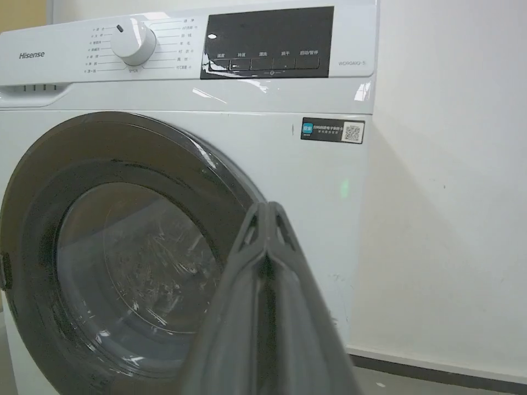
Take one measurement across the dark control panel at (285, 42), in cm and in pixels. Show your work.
Real size ≈ 14.8 cm
Edges: (205, 44), (330, 42)
Size in pixels = √((330 - 205)² + (44 - 42)²) = 125 px
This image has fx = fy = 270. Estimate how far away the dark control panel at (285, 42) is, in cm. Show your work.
Depth = focal length · real size / size in pixels = 270 · 14.8 / 125 = 32.0 cm
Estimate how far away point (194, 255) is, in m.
0.415
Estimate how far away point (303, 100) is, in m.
0.296
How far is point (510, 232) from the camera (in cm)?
69.8
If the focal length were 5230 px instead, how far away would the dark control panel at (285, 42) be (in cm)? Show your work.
Depth = focal length · real size / size in pixels = 5230 · 14.8 / 125 = 619.2 cm
